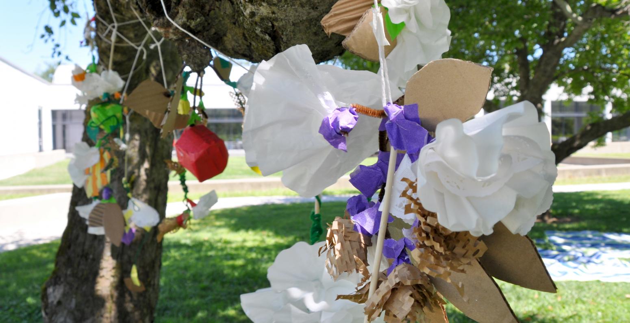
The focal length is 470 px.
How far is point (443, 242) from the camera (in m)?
0.51
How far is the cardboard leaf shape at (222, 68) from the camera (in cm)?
139.4
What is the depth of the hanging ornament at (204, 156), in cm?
129.2
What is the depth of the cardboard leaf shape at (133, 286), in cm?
196.6
